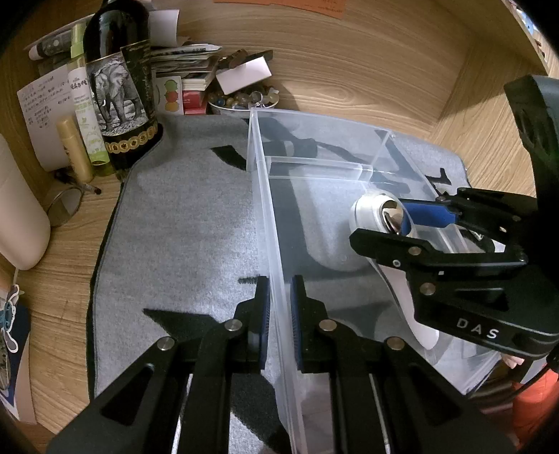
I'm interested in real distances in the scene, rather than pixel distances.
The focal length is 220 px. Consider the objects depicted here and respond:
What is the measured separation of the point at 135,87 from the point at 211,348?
8.51 inches

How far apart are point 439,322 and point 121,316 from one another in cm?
19.3

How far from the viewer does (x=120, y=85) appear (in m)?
0.13

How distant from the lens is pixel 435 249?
0.09 m

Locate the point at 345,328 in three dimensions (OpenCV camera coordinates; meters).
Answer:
(0.024, 0.037, 0.073)

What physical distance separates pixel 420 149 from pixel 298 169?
302 mm

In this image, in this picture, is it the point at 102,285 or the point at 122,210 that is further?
the point at 122,210

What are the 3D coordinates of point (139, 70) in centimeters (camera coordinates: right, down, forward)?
(-12.8, -14.2, 13.3)

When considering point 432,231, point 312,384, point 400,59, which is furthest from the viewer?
point 400,59

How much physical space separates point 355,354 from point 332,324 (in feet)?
0.05

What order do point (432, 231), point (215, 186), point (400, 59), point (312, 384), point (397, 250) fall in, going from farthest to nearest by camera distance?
point (400, 59) → point (215, 186) → point (432, 231) → point (312, 384) → point (397, 250)

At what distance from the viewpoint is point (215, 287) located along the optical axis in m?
0.16

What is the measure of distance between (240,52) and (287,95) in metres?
0.14

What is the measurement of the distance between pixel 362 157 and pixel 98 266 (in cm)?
30.1

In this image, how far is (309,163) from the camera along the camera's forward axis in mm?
240

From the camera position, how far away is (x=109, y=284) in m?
0.14

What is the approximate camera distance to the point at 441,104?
364 mm

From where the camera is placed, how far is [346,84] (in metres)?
0.34

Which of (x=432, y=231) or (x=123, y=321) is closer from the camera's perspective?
(x=123, y=321)

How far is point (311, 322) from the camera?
0.262 ft

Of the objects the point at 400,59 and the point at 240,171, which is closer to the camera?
the point at 240,171

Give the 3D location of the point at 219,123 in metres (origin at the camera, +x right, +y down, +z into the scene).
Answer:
(-0.077, -0.131, 0.254)

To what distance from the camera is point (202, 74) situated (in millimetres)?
219
